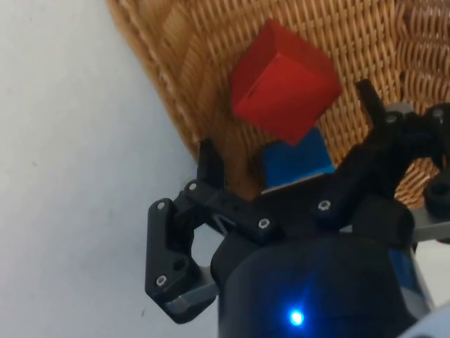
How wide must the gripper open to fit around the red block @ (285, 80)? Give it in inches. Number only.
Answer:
2.6
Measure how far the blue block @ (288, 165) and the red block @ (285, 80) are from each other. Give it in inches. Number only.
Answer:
3.3
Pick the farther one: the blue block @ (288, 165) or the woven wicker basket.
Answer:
blue block
